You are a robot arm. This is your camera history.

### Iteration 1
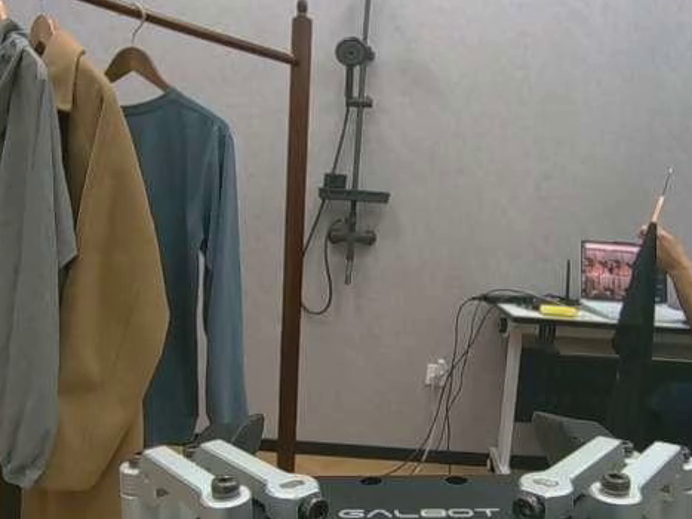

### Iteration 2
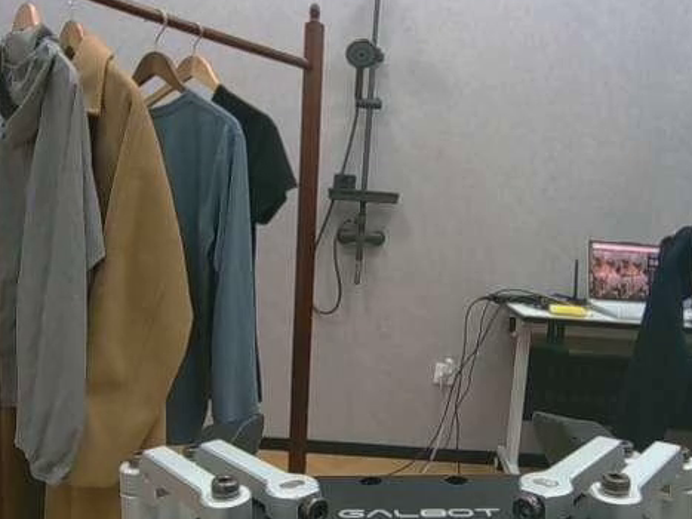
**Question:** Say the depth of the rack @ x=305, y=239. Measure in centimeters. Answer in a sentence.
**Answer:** From the viewpoint of this photo, the rack @ x=305, y=239 is 151 centimetres away.

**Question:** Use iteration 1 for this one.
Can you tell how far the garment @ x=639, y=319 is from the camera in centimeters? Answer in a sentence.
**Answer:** The depth of the garment @ x=639, y=319 is 131 centimetres.

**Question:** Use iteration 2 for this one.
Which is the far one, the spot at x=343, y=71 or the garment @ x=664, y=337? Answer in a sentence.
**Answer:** Seen from the camera, of the spot at x=343, y=71 and the garment @ x=664, y=337 the further one is the spot at x=343, y=71.

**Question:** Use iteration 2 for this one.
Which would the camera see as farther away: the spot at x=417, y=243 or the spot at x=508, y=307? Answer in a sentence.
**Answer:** Of the spot at x=417, y=243 and the spot at x=508, y=307, the one sitting further away is the spot at x=417, y=243.

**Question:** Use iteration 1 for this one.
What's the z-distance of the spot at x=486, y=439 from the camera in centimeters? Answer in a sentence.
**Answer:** The z-distance from the camera to the spot at x=486, y=439 is 239 centimetres.

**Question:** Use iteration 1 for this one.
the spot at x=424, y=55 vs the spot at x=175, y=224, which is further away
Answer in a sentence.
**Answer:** From the camera's viewpoint, the farther of the spot at x=424, y=55 and the spot at x=175, y=224 is the spot at x=424, y=55.

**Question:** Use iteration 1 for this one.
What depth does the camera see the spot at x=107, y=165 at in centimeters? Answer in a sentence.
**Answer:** The spot at x=107, y=165 sits 93 centimetres from the camera.

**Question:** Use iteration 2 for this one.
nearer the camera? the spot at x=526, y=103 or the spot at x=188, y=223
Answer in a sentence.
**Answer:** Between the spot at x=188, y=223 and the spot at x=526, y=103, the nearer to the camera turns out to be the spot at x=188, y=223.

